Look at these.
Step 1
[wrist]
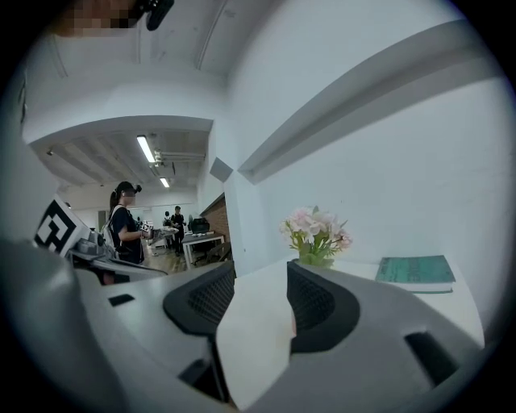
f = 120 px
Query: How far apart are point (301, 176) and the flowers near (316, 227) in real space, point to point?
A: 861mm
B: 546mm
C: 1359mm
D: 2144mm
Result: B
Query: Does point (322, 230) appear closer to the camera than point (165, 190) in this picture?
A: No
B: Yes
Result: B
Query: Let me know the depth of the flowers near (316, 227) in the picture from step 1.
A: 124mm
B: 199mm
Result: B
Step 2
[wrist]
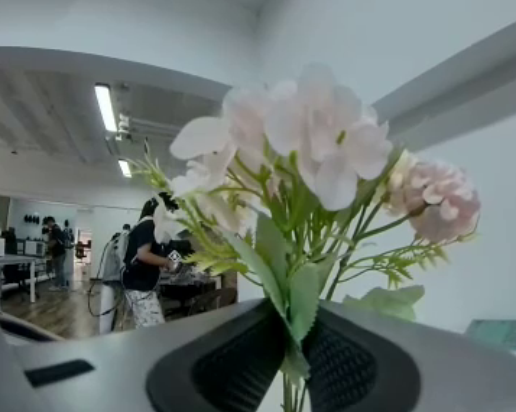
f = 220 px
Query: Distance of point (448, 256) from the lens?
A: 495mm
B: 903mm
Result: A
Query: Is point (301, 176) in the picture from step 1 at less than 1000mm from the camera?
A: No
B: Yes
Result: B
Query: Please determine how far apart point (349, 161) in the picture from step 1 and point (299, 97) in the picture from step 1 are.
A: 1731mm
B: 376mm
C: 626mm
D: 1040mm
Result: B
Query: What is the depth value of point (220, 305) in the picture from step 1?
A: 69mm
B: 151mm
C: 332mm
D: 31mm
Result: A
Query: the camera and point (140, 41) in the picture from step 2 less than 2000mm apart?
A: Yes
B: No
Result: A
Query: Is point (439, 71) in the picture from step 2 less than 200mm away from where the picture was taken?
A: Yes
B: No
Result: B
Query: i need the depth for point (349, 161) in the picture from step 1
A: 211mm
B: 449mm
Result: B
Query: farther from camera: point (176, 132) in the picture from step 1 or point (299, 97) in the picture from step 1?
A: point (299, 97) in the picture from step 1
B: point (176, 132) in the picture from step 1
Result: B
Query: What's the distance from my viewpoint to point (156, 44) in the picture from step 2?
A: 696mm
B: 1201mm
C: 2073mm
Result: B
